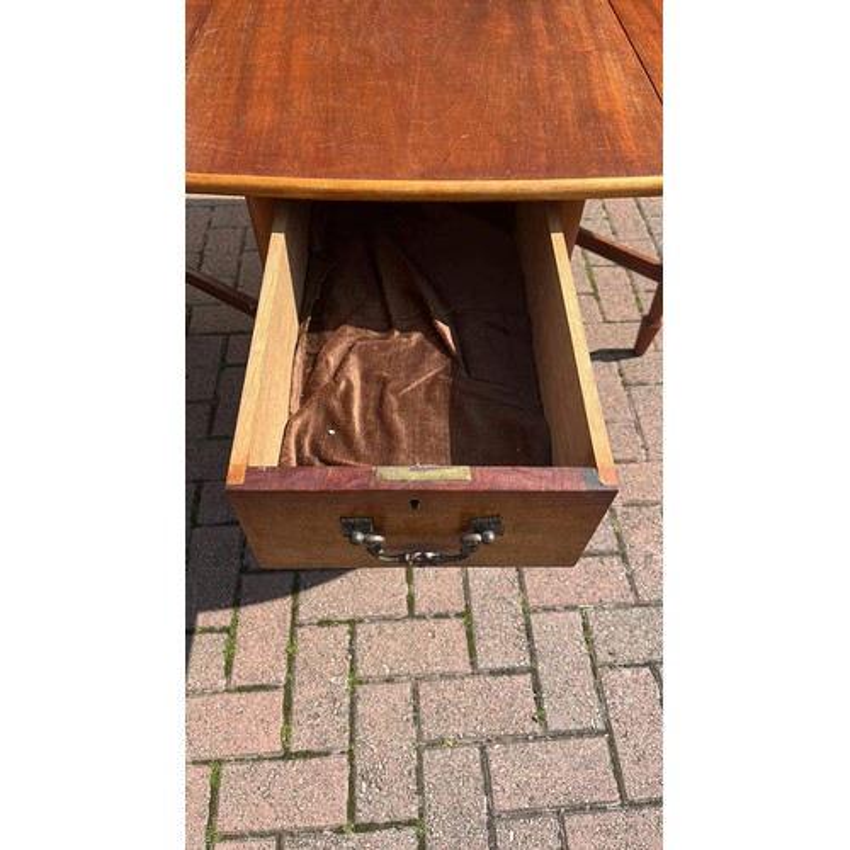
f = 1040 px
Of the two, the spot at pixel (296, 694) and the drawer pull, which one is farther back? Tell me briefly.
The spot at pixel (296, 694) sits farther back.
Is the spot at pixel (378, 150) at less than 500 millimeters from the camera?
no
how far between the spot at pixel (538, 488) and the drawer pull at (378, 543)
I need it in millimeters. Tell me briefly.
roughly 133 millimeters
The spot at pixel (556, 102) — depth? I need it in millimeters. Tell me briefly.
The depth is 932 millimeters.
Estimate, in the real 3D scene, the distance from the spot at pixel (378, 150) to the spot at pixel (556, 102). I need it in millimeters. Tell me briefly.
171 millimeters or so.
